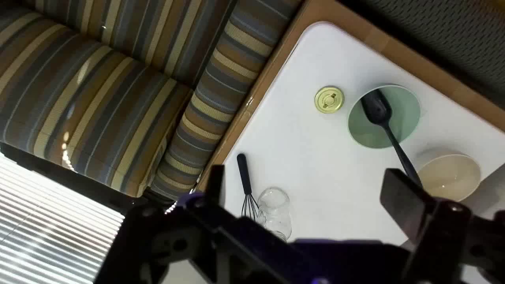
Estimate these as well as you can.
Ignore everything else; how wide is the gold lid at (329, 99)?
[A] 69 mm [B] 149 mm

[A]

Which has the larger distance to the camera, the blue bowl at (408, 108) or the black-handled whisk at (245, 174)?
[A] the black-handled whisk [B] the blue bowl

[A]

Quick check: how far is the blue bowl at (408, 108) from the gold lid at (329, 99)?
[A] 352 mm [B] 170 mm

[B]

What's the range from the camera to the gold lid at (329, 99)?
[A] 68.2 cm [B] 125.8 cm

[A]

